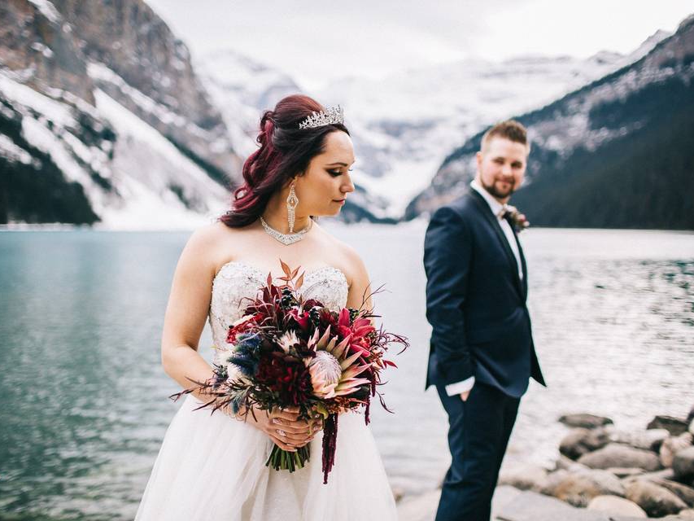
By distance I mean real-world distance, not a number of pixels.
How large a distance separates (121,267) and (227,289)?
33864 millimetres

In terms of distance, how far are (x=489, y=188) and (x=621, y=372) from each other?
10603mm

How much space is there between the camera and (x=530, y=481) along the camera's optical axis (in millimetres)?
5567

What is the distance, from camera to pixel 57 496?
6.67 m

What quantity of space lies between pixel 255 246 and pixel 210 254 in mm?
207

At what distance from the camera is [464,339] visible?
3.14 metres

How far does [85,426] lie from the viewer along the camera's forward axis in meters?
9.10

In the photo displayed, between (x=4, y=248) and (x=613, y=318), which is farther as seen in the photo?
(x=4, y=248)

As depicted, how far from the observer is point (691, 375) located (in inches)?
362

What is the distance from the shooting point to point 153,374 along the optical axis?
1229 centimetres

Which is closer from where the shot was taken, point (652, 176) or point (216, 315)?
point (216, 315)

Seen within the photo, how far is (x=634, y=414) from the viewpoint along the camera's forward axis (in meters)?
9.32

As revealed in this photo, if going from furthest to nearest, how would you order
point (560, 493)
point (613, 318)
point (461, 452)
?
point (613, 318) > point (560, 493) > point (461, 452)

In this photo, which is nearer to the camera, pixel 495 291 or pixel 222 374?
pixel 222 374

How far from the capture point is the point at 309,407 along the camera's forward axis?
6.24 ft

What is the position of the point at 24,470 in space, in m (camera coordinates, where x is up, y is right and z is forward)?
(-2.87, -4.43, 7.45)

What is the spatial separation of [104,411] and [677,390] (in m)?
10.1

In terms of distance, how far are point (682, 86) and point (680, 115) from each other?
3881 millimetres

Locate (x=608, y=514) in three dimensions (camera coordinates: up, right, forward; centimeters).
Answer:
(-188, 194, 414)

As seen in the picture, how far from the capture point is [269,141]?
247cm

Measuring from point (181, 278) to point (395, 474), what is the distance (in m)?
5.53

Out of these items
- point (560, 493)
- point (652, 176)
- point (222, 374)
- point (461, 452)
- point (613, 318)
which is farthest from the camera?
point (652, 176)

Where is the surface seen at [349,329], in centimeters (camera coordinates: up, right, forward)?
(-25, 1, 198)
